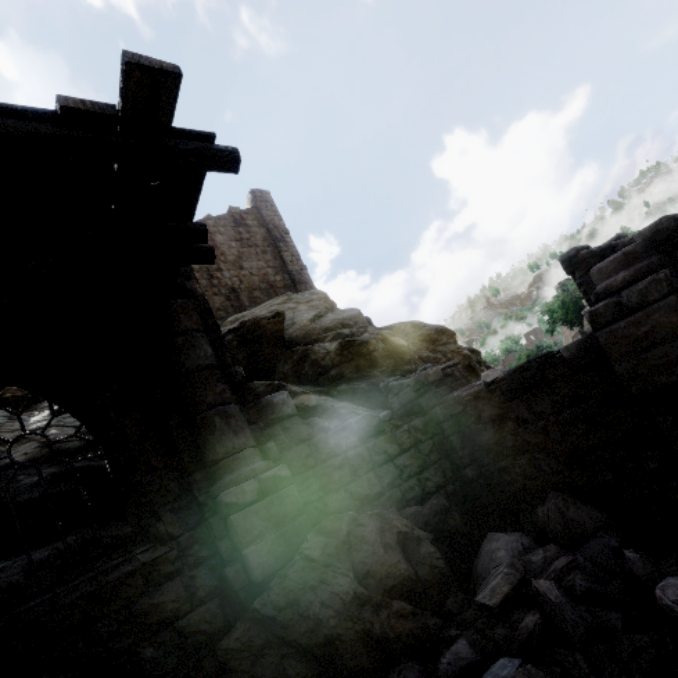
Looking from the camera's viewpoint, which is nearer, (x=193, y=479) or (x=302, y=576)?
(x=302, y=576)

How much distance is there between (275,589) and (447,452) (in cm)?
454

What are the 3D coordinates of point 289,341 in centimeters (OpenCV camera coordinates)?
(-188, 17, 1770)

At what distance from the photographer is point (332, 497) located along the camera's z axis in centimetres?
725

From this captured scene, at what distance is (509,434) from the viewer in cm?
775

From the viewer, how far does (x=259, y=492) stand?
6048 millimetres

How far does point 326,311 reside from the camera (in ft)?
62.9

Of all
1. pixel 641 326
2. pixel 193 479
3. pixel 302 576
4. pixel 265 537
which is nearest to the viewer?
pixel 641 326

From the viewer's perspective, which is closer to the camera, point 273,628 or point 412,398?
point 273,628

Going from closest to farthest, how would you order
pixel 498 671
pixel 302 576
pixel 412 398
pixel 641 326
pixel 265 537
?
pixel 498 671 → pixel 641 326 → pixel 302 576 → pixel 265 537 → pixel 412 398

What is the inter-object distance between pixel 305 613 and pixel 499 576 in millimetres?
2436

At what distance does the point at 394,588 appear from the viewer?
550cm

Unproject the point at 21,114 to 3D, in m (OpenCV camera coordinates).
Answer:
(-2.22, -1.56, 3.50)

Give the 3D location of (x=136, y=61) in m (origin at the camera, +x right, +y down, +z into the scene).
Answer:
(-1.37, -1.90, 3.38)

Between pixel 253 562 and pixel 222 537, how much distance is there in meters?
0.70

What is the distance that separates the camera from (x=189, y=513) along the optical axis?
6248 mm

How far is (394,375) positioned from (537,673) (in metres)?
10.8

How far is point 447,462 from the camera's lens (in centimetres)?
860

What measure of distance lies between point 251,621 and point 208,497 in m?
1.72

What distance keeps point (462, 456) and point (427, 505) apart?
1.36 meters

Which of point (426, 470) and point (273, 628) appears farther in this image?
point (426, 470)

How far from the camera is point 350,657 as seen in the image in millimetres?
4966

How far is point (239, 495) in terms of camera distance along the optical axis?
19.4ft
